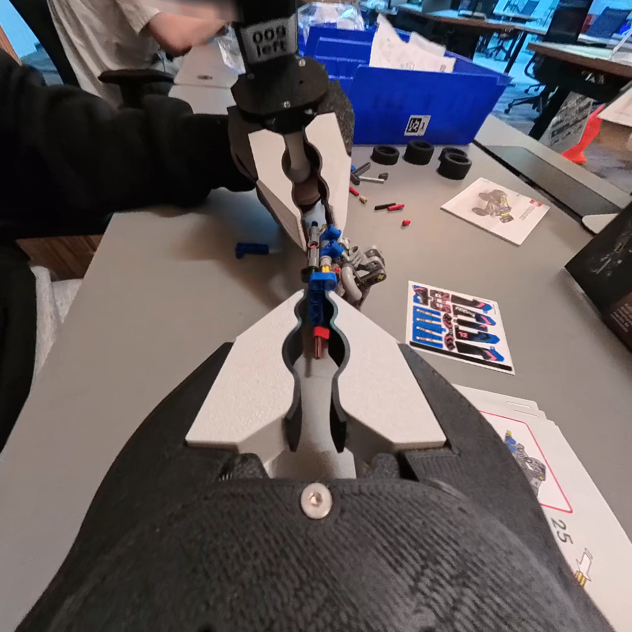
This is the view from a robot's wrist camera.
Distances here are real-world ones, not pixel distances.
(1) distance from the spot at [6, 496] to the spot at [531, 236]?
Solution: 50.5 centimetres
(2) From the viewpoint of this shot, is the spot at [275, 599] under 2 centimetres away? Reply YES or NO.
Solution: NO
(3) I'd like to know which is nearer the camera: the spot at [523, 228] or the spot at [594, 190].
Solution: the spot at [523, 228]
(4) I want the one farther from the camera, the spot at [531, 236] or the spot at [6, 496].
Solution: the spot at [531, 236]
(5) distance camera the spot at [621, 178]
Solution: 233.7 centimetres
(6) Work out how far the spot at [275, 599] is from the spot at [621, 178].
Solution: 376.3 centimetres
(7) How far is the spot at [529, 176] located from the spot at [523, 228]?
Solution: 19.3 centimetres
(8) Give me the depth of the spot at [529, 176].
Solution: 44.8 centimetres
